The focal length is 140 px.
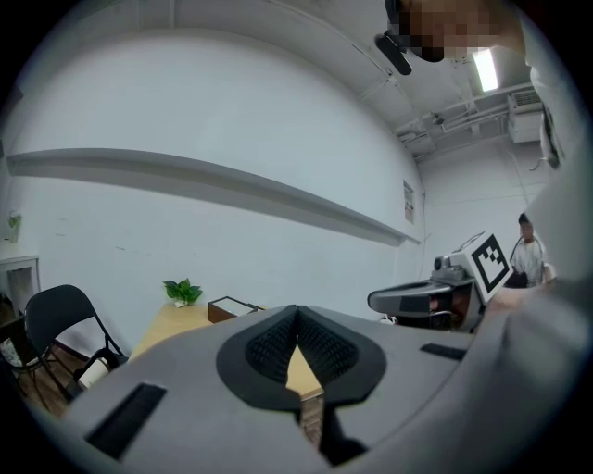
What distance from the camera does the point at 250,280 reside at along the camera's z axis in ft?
2.71

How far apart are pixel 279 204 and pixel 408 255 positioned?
213.9 cm

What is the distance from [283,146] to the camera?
76.3 centimetres

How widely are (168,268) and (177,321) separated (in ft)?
1.00

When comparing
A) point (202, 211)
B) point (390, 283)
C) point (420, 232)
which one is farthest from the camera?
point (420, 232)

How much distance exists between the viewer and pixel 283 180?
2.481 ft

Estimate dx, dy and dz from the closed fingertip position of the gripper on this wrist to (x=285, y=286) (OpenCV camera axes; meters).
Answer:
(-0.082, 0.295, 0.823)

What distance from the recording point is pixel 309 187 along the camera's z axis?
2.743 feet

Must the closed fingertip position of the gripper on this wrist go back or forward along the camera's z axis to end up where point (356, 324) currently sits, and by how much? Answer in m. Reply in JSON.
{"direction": "back", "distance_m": 0.041}

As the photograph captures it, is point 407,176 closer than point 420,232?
Yes

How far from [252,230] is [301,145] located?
2.078 ft

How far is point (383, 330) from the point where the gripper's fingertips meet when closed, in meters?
0.06

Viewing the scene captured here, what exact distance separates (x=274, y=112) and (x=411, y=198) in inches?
87.40

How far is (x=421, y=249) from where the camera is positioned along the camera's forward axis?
2095 millimetres

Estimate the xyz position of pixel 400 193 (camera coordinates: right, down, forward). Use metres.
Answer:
(1.336, -0.558, 1.512)

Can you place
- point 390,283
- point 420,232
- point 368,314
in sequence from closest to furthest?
1. point 368,314
2. point 390,283
3. point 420,232

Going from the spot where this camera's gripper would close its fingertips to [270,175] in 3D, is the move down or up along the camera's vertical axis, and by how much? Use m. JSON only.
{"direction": "up", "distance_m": 0.387}

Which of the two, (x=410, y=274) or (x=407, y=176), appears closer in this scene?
(x=407, y=176)

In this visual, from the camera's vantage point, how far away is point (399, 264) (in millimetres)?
1706

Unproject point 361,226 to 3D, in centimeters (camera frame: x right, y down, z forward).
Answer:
(63.9, -9.9, 129.6)

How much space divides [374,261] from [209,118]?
6.037ft

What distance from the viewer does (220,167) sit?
2.038ft

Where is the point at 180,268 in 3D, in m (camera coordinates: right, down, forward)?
(-0.653, 0.183, 0.642)

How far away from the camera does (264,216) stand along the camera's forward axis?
2.855ft

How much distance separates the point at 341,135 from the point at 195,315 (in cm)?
161.7

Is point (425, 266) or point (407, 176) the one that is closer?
point (407, 176)

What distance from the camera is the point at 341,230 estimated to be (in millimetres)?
1167
